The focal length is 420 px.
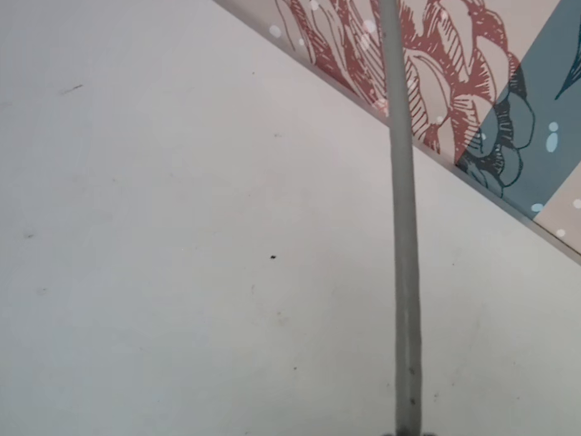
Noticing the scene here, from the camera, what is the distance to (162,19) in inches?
13.84

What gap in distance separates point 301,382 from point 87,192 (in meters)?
0.141

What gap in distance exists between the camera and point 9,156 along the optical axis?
253mm

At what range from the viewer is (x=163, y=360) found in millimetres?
206

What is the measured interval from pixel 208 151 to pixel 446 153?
21.0cm

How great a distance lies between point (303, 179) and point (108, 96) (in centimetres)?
12.3

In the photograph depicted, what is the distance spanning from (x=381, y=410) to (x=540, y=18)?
0.278m

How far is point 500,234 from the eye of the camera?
29.9 cm

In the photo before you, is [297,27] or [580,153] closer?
[580,153]

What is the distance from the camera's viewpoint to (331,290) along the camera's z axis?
24.1 cm

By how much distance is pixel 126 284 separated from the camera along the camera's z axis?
0.224 m

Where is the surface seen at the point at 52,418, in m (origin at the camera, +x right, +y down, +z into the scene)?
(-0.084, 0.070, 0.188)

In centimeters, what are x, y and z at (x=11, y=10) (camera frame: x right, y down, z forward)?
(-16.4, -12.0, 31.8)

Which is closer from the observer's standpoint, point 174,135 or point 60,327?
point 60,327

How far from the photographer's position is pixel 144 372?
0.202 meters

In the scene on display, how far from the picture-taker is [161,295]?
223mm

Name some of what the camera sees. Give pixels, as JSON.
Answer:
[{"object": "grey cable", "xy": [406, 236]}]

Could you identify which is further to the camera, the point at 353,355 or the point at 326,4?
the point at 326,4
